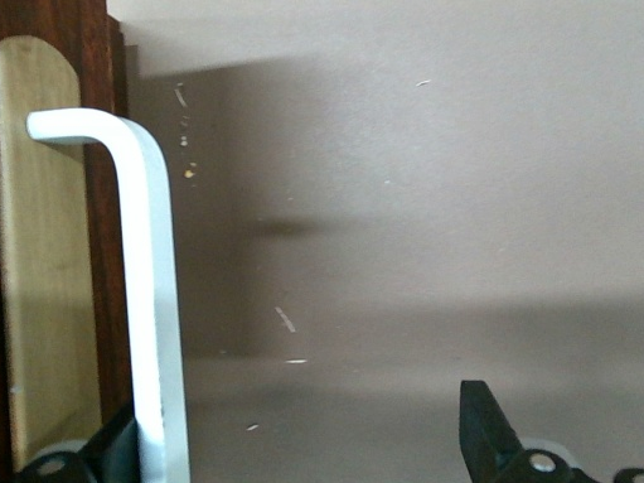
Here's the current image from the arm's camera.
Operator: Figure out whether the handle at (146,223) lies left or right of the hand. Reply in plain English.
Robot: Relative to my fingers, the handle at (146,223) is on my left.
